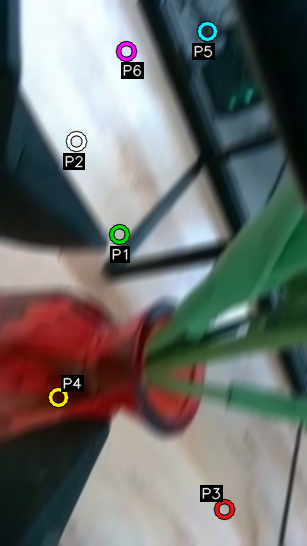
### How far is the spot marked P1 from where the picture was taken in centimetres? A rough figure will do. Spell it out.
Twenty-seven centimetres

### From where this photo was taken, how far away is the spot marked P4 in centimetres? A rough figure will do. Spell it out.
Twelve centimetres

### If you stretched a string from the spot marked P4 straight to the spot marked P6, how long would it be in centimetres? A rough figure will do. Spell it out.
Thirty centimetres

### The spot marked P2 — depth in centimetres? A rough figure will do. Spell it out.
Twenty-five centimetres

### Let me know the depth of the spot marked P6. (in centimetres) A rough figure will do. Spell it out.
Thirty-two centimetres

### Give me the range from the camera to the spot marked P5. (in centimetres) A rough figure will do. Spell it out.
Two hundred sixty-nine centimetres

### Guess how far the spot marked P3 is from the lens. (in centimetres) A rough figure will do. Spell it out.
Thirty-three centimetres

